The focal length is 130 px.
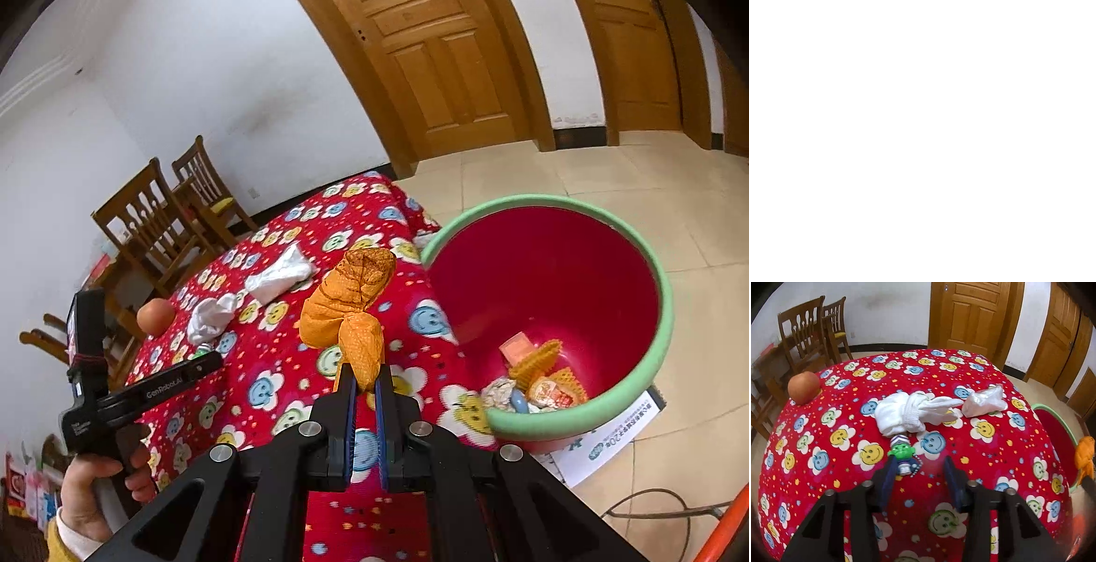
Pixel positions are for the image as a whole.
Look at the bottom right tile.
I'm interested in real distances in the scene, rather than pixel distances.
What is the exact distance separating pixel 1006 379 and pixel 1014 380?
1503mm

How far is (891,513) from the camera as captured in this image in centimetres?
10.1

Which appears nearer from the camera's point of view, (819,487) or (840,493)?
(840,493)

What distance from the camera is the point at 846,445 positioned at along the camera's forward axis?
142 millimetres

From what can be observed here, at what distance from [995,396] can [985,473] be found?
0.10 meters

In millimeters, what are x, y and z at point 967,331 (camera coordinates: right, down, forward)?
(575, -1169, 1282)

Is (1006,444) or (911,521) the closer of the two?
(911,521)

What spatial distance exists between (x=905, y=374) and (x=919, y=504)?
0.687 ft

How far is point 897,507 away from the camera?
0.345 ft

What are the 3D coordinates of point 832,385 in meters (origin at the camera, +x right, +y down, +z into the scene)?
(-0.185, -0.081, 0.221)

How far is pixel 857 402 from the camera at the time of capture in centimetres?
18.8

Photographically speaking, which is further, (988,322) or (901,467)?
(988,322)

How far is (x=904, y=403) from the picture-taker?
0.13m

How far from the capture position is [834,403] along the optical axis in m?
0.19

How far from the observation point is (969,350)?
1481 mm

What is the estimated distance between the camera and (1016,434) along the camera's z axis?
0.16 metres

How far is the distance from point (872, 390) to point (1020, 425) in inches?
9.62
